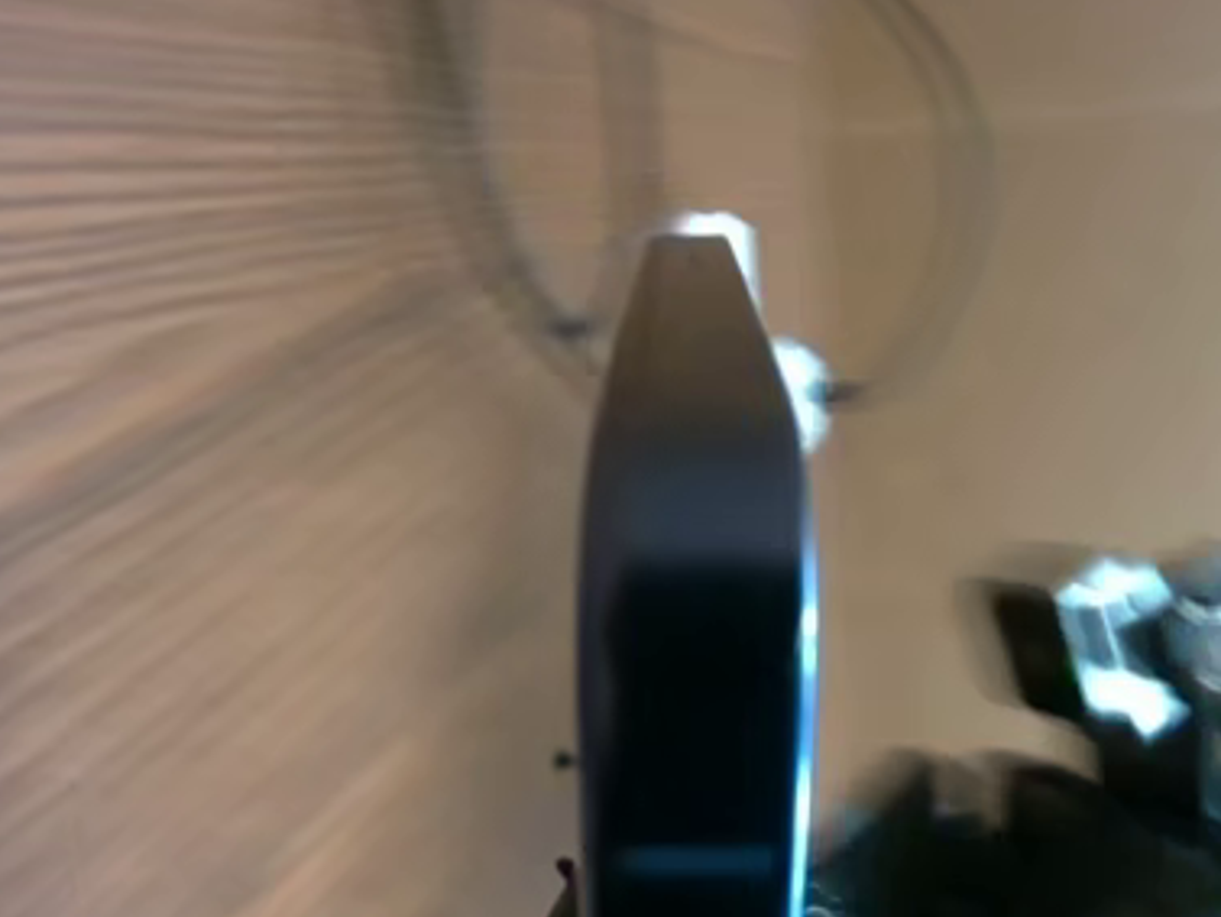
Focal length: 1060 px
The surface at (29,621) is 0 mm above the table.
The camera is 160 mm above the table.
